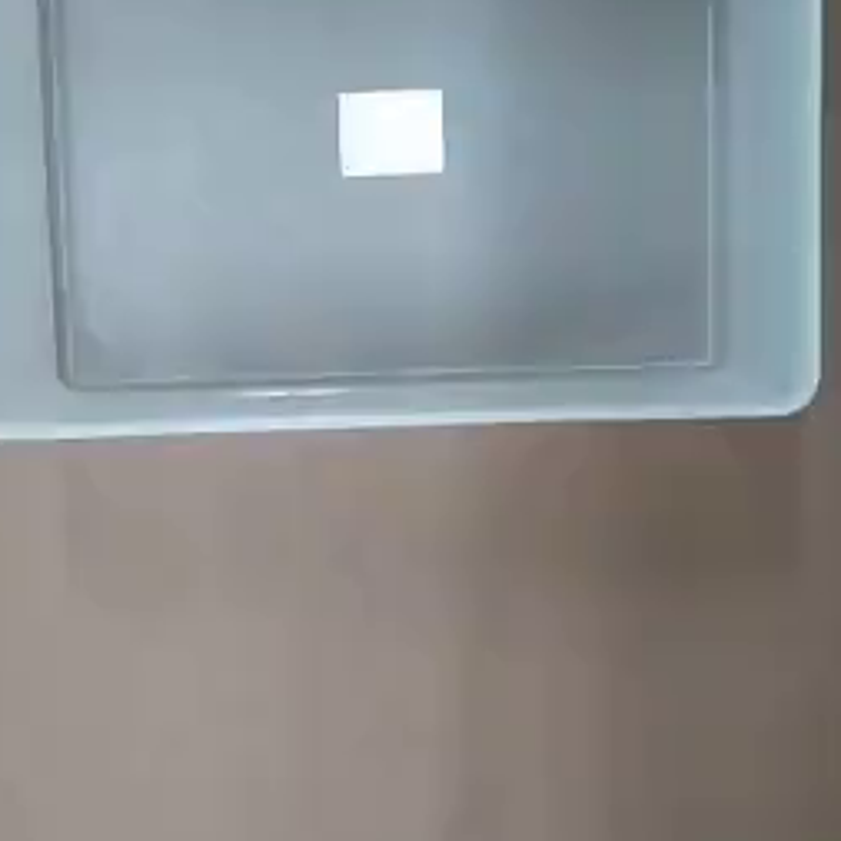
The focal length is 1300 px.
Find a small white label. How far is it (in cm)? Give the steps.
Location: (390, 131)
Endpoints: (340, 134), (443, 134)
Size in the image = 443 − 340 = 103 px
Real size ≈ 4.5 cm
Distance = focal length × real size ÷ size in the image = 1300 × 4.5 ÷ 103 = 56.8 cm
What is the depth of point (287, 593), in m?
0.59
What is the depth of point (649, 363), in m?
0.58
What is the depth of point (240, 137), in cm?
57.1
